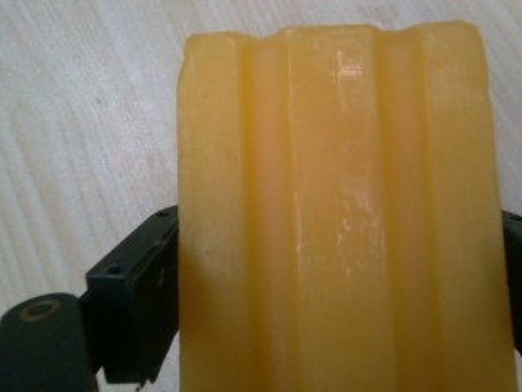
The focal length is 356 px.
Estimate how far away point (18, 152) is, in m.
0.110
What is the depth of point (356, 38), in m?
0.080
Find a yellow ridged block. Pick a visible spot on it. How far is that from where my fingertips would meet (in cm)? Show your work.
Where the fingertips would meet: pixel (325, 216), depth ≈ 11.2 cm
Yellow ridged block: pixel (336, 213), depth ≈ 7.7 cm
Ahead = object depth - fingertip depth = 7.7 - 11.2 = -3.5 cm
Right of the fingertips ≈ 0.0 cm
Down from the fingertips ≈ -0.3 cm
Total distance = √(ahead² + right² + down²) = √((-3.5)² + 0.0² + (-0.3)²) = 3.5 cm
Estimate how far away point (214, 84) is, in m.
0.081
